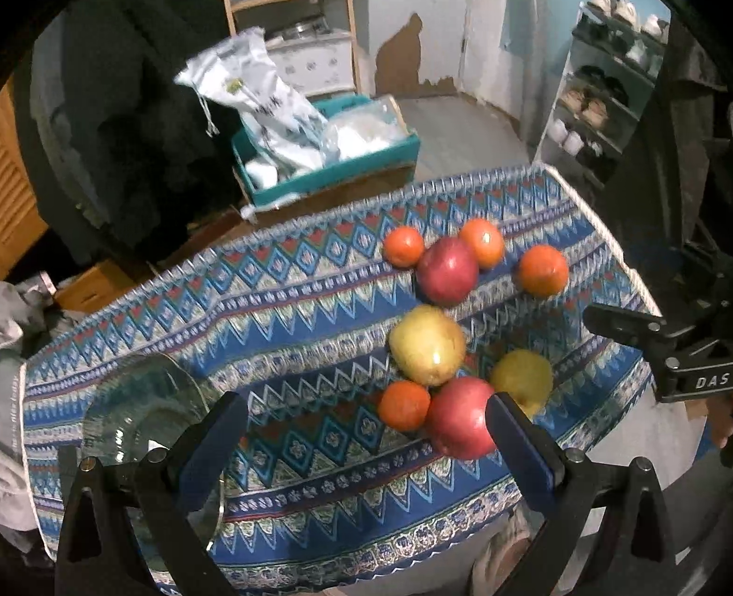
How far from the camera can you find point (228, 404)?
0.09 meters

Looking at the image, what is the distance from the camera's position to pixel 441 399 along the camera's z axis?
21.6 cm

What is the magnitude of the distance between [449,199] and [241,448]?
39.9cm

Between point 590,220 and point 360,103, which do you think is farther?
point 360,103

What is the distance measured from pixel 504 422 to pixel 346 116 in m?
0.55

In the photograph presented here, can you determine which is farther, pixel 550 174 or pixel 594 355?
pixel 550 174

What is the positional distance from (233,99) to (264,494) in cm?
54.8

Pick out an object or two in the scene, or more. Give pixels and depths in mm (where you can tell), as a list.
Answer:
- teal box (330,171): 469 mm
- clear glass plate (141,407)
- yellow lemon (524,375): 219 mm
- patterned blue cloth (296,322): 296 mm
- shoe rack (596,102)
- yellow-green pear (427,345): 232 mm

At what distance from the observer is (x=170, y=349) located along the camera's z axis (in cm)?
29.2

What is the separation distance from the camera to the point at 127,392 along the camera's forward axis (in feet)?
0.84

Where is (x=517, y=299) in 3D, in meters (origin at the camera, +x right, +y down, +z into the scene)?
(0.187, 0.001, 0.324)

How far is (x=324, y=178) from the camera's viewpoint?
18.66 inches

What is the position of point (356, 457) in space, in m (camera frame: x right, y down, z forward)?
(-0.009, 0.141, 0.228)

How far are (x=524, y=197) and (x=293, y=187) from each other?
1.267 feet

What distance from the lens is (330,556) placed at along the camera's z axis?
165 mm

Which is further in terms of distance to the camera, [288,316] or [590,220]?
[590,220]

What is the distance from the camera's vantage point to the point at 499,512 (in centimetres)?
18.1

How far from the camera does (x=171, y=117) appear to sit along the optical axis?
384 mm
